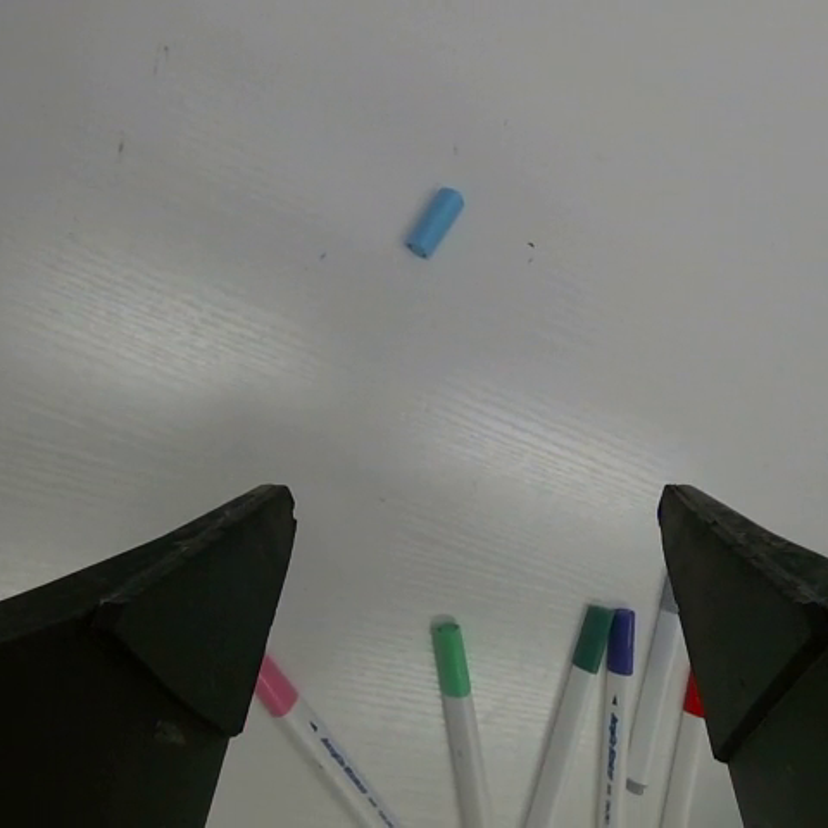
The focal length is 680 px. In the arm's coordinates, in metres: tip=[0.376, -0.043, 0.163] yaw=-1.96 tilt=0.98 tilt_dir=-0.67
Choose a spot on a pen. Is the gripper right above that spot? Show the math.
Pen: at (464, 740)
Going straight down, the gripper lands at: (357, 473)
Gap right in the picture: about 0.047 m
Gap up in the picture: about -0.121 m
Picture right, in the arm's axes = (cos(yaw), sin(yaw)) = (cos(-1.96), sin(-1.96)) = (-0.379, -0.925)
Picture up, in the arm's axes = (-sin(yaw), cos(yaw)) = (0.925, -0.379)
Move = gap right * picture right + gap up * picture up = 0.047 * (-0.379, -0.925) + (-0.121) * (0.925, -0.379) = (-0.130, 0.002) m
Target = tip + move = (0.376, -0.043) + (-0.130, 0.002) = (0.246, -0.041) m
Length of the move = sqrt((-0.130)^2 + 0.002^2) = 0.130 m
Lined up (within 0.02 m)? 0.130 >= 0.02, so no
